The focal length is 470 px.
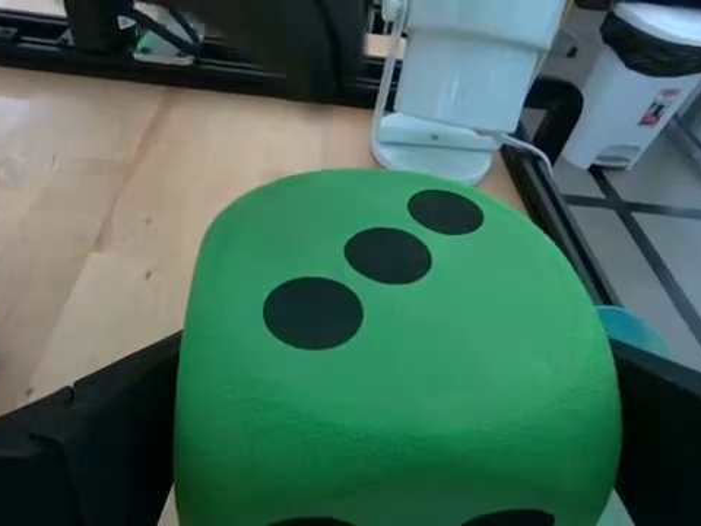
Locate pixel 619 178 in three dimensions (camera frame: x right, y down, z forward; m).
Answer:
(1.160, -0.362, 2.078)

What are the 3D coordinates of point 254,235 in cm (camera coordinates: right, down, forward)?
(-1.8, -0.5, 8.9)

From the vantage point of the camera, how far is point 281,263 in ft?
0.276

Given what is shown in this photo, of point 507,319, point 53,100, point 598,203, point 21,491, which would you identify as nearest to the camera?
point 21,491

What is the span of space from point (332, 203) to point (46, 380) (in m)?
0.200

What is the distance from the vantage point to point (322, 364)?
0.072m

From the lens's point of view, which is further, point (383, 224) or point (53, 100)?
point (53, 100)

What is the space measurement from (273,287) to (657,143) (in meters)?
2.816

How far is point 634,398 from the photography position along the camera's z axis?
3.29 inches

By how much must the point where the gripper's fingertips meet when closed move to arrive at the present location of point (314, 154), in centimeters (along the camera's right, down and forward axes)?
(-3.6, -10.8, 27.9)

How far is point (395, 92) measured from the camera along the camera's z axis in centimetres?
38.8

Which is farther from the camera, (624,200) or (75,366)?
(624,200)

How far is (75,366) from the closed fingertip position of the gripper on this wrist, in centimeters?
18.7

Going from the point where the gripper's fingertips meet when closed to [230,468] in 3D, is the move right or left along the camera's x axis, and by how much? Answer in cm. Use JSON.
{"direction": "left", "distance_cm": 2.4}

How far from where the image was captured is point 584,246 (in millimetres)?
337

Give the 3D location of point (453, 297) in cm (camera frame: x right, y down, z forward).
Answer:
(1.8, 0.6, 8.3)

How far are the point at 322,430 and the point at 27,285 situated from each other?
0.257m

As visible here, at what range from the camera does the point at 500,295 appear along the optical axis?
0.277 feet

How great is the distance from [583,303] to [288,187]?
61 millimetres

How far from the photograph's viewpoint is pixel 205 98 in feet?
1.384

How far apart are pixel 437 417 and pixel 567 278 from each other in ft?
0.133

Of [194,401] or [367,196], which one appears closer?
[194,401]

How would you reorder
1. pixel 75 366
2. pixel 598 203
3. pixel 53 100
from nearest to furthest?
pixel 75 366 < pixel 53 100 < pixel 598 203

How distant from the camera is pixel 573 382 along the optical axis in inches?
3.02

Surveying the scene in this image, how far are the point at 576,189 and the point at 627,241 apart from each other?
31.1 centimetres

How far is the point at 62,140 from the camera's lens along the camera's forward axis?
0.347 meters

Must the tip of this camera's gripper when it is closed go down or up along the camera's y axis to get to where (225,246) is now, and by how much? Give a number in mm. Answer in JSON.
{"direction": "up", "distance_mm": 22}
